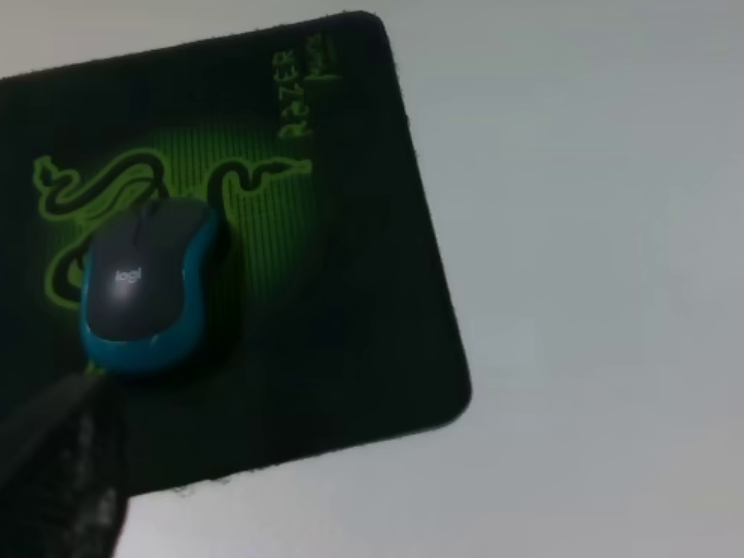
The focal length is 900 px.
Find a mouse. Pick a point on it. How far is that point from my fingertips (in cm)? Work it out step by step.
Where the fingertips would meet: at (471, 435), depth: about 12.0 cm
Mouse: at (149, 256), depth: about 40.2 cm
Forward = object depth - fingertip depth = 40.2 - 12.0 = 28.2 cm
Right of the fingertips: about -13.1 cm
Down from the fingertips: about -0.7 cm
Total distance = sqrt(forward^2 + right^2 + down^2) = sqrt(28.2^2 + (-13.1)^2 + (-0.7)^2) = 31.1 cm
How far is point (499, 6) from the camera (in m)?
0.538
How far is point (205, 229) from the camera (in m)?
0.425
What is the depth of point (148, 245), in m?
0.407
